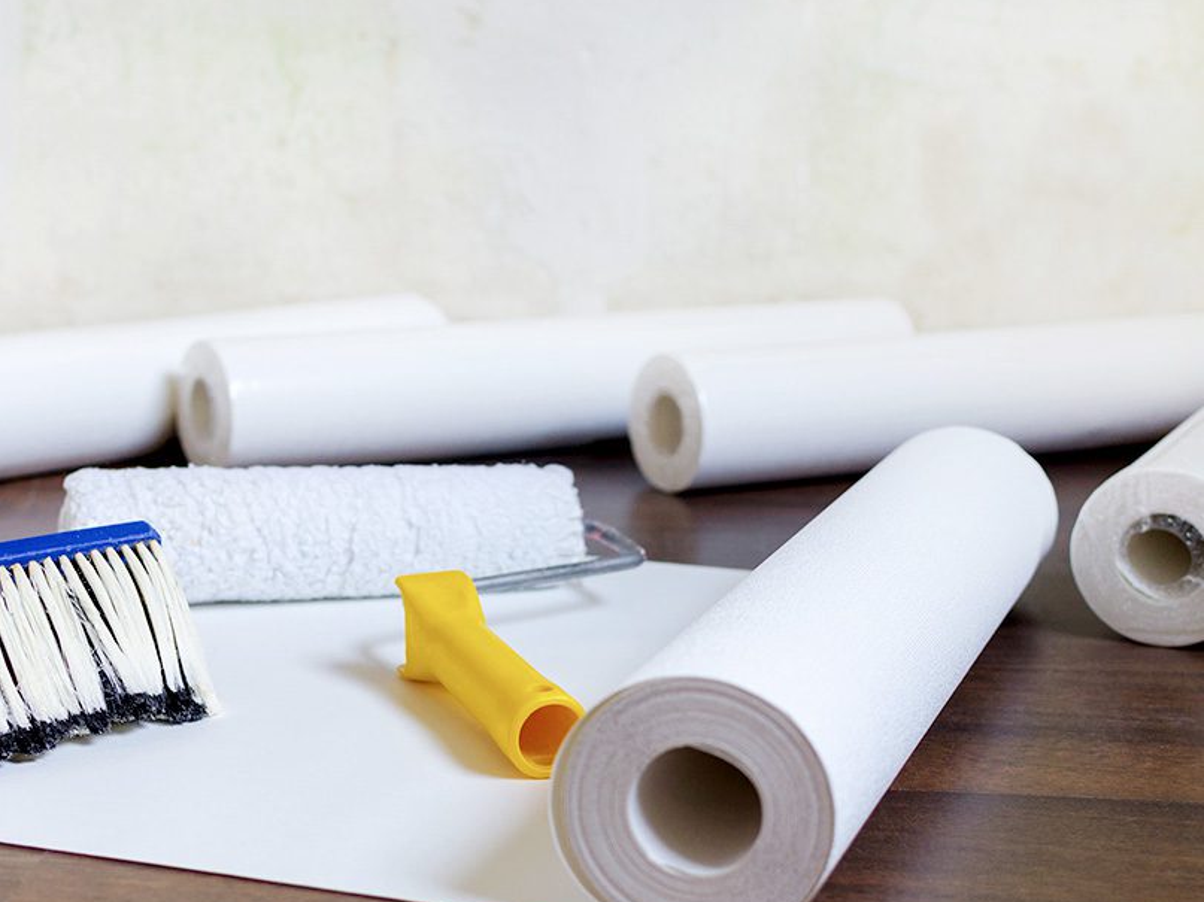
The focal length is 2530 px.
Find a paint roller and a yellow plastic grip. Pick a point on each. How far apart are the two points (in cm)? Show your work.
Paint roller: at (382, 558), depth ≈ 118.1 cm
Yellow plastic grip: at (482, 670), depth ≈ 99.6 cm
Gap in the image plane ≈ 6.0 cm
Depth gap = 118.1 − 99.6 = 18.5 cm
Straight-line distance = √(gap in the image plane² + depth gap²) = √(6.0² + 18.5²) = 19.4 cm
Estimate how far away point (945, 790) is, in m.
0.968
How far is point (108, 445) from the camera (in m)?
1.525
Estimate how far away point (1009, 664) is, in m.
1.124
